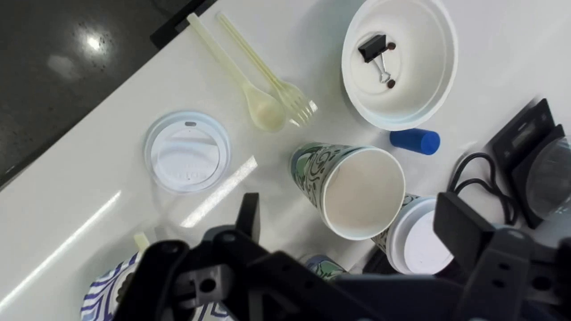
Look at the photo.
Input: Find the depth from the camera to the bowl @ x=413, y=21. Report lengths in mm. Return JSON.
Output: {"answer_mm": 402}
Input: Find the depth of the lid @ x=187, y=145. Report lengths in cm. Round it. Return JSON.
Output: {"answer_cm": 34}
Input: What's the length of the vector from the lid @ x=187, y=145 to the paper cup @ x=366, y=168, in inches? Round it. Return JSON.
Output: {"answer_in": 7}
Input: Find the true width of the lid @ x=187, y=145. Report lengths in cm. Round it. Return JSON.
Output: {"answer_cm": 9}
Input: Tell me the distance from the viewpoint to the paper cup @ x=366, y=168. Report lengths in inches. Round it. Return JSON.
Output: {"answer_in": 12}
